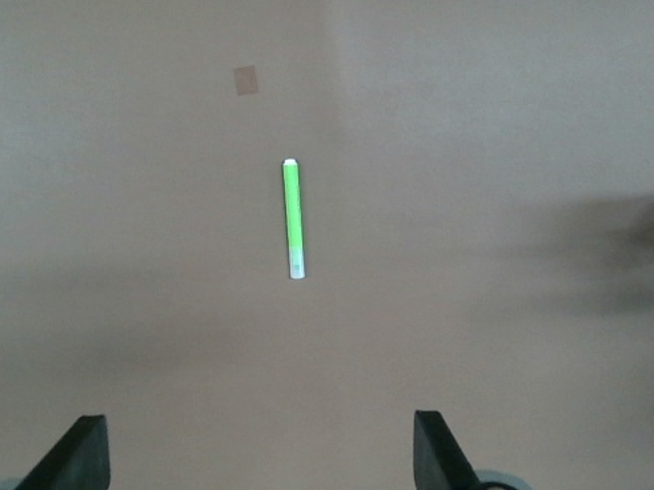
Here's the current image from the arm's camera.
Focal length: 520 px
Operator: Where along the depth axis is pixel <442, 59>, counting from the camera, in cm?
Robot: about 57.0 centimetres
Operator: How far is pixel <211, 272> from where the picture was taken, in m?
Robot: about 0.577 metres
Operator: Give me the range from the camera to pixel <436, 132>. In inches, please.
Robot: about 22.8 inches
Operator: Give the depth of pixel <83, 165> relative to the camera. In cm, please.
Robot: about 54.7 centimetres
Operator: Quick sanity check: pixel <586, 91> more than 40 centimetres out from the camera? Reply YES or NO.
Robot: YES
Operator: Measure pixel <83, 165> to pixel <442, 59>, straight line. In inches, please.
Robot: about 16.3 inches
